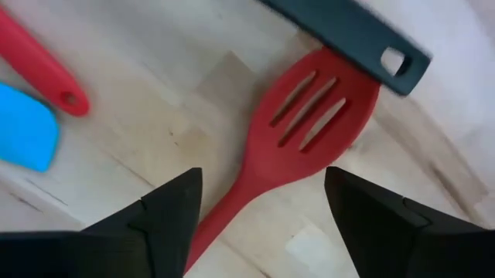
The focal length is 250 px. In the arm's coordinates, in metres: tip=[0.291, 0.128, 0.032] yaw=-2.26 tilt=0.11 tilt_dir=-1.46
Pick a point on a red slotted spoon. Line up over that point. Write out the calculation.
Red slotted spoon: pixel (298, 135)
Where the gripper would land: (259, 152)
Gap right in the picture ≈ 0.023 m
Gap up in the picture ≈ 0.010 m
Picture right, in the arm's axes = (cos(yaw), sin(yaw)) = (cos(-2.26), sin(-2.26)) = (-0.636, -0.772)
Picture up, in the arm's axes = (-sin(yaw), cos(yaw)) = (0.772, -0.636)
Move = gap right × picture right + gap up × picture up = 0.023 × (-0.636, -0.772) + 0.010 × (0.772, -0.636) = (-0.007, -0.024) m
New position = tip + move = (0.291, 0.128) + (-0.007, -0.024) = (0.284, 0.104) m
Distance to move = √((-0.007)² + (-0.024)²) = 0.025 m
Lined up already (within 0.02 m)? 0.025 ≥ 0.02, so no
